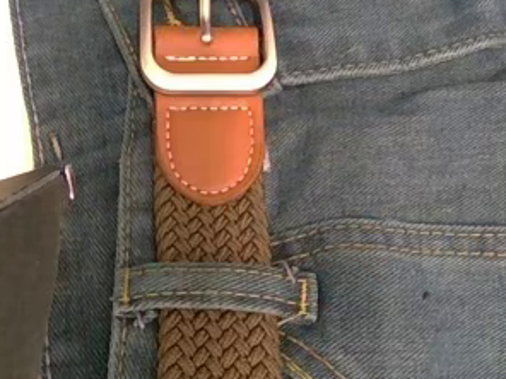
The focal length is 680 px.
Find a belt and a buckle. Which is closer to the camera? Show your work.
Belt: pixel (219, 364), depth ≈ 16.1 cm
Buckle: pixel (163, 81), depth ≈ 18.7 cm
Comparison: 16.1 < 18.7
Answer: belt
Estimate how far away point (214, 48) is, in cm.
19.6
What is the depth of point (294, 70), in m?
0.22
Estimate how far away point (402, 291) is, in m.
0.20
